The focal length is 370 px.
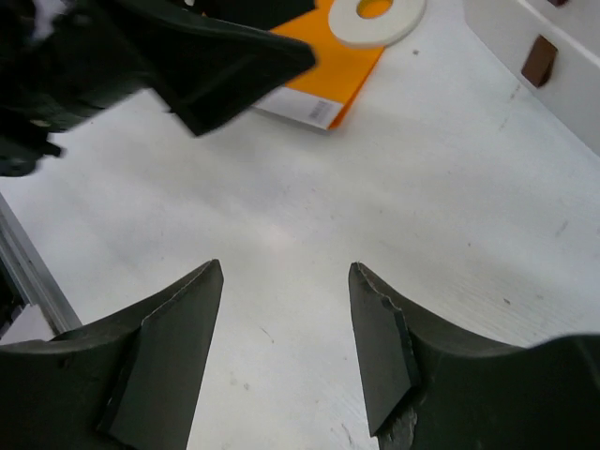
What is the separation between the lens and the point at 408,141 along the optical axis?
1.164ft

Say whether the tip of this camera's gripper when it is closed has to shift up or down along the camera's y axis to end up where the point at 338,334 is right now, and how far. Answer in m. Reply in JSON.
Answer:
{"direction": "down", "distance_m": 0.074}

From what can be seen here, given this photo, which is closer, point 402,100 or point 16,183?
point 402,100

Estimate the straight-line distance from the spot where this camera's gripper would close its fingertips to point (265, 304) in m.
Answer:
0.22

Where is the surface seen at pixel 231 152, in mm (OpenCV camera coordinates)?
(-85, -96, 453)

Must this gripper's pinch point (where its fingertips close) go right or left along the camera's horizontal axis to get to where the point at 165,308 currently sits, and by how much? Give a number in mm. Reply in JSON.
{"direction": "left", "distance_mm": 28}

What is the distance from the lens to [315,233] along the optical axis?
36.5 centimetres

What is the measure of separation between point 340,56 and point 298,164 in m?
0.14

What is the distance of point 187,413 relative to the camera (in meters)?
0.11

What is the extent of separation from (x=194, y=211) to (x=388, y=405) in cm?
39.3

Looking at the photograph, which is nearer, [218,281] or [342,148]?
[218,281]

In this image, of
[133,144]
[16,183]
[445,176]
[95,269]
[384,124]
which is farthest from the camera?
[16,183]

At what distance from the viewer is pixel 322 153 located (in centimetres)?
39.4

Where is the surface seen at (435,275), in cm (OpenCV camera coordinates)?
(11.2, 3.7, 30.3)

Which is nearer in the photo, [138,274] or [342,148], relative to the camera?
[342,148]

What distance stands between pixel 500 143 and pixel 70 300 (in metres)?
0.54

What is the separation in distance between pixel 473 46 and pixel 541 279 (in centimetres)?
23.6

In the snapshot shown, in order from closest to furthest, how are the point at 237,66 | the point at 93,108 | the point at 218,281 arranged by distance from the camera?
1. the point at 218,281
2. the point at 237,66
3. the point at 93,108

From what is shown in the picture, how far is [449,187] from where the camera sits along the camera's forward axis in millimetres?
323

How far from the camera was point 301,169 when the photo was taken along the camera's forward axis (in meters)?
0.40

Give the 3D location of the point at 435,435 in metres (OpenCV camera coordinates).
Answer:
(0.024, 0.037, 0.065)

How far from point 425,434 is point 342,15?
1.524 ft

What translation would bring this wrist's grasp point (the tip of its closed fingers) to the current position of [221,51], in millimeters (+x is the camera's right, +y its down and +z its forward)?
(-38, -117, 55)

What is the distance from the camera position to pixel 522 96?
1.056 ft

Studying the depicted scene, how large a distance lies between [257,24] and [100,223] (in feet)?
1.26

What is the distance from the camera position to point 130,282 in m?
0.45

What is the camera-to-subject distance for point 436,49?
1.232 ft
